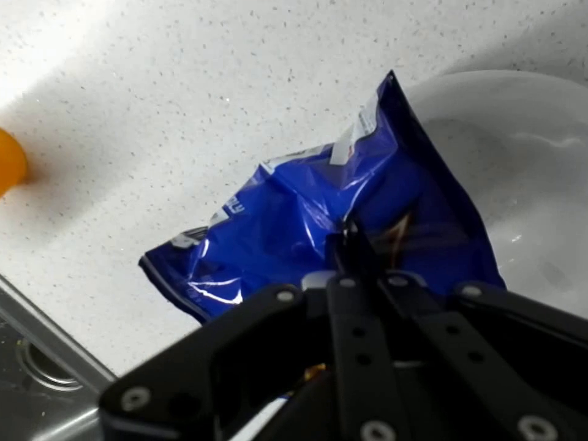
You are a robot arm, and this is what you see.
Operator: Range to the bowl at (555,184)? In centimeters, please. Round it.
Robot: The camera is 33 cm from the bowl at (555,184).
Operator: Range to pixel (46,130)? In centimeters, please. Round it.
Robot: The camera is 35 cm from pixel (46,130).
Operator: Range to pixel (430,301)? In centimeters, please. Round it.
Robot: The camera is 12 cm from pixel (430,301).
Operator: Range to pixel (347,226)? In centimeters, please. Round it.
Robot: The camera is 16 cm from pixel (347,226).
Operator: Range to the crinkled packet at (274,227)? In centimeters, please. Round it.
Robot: The camera is 17 cm from the crinkled packet at (274,227).
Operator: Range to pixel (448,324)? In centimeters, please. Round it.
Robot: The camera is 10 cm from pixel (448,324).
